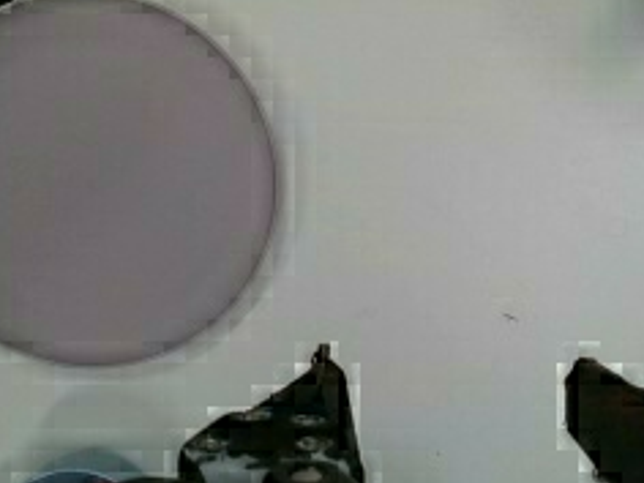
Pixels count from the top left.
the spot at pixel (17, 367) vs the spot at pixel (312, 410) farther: the spot at pixel (17, 367)
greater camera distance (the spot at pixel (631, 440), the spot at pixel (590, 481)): the spot at pixel (590, 481)
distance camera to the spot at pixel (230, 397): 53.4cm
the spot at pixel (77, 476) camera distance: 52.8cm
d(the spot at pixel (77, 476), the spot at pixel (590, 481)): 32.8cm
